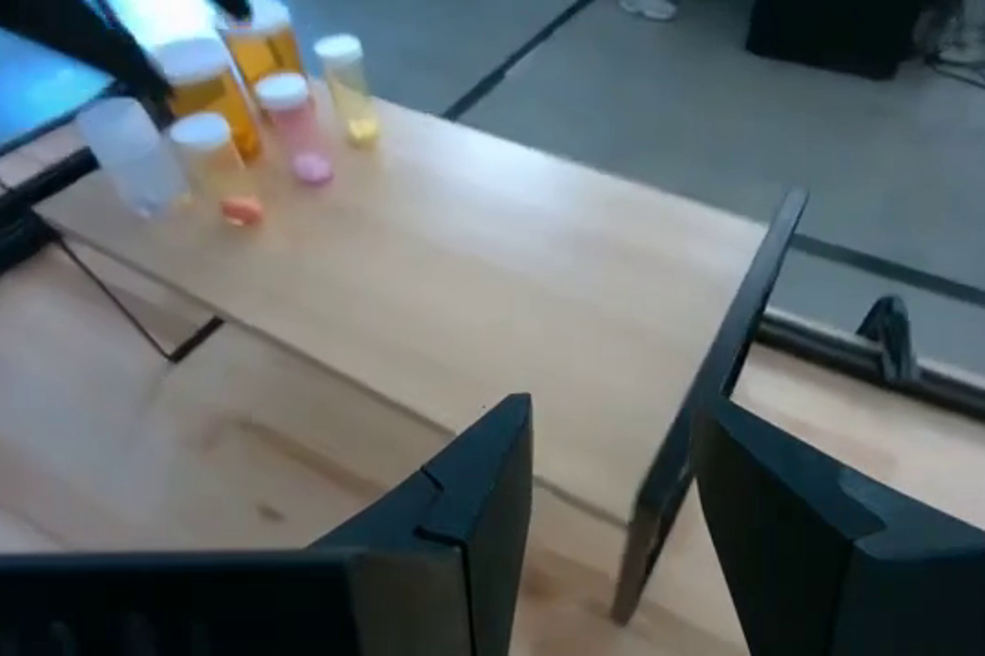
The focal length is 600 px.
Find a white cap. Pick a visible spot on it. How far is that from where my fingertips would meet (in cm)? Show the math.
Where the fingertips would meet: at (627, 424), depth ≈ 10.9 cm
White cap: at (283, 90), depth ≈ 32.0 cm
Ahead = object depth − fingertip depth = 32.0 − 10.9 = 21.1 cm
Right of the fingertips ≈ -16.6 cm
Down from the fingertips ≈ -14.5 cm
Distance = √(ahead² + right² + down²) = √(21.1² + (-16.6)² + (-14.5)²) = 30.5 cm
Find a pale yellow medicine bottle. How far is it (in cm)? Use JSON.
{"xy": [340, 48], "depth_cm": 35.0}
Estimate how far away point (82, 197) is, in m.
0.354
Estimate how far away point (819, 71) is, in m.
2.356
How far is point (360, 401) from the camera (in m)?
0.433
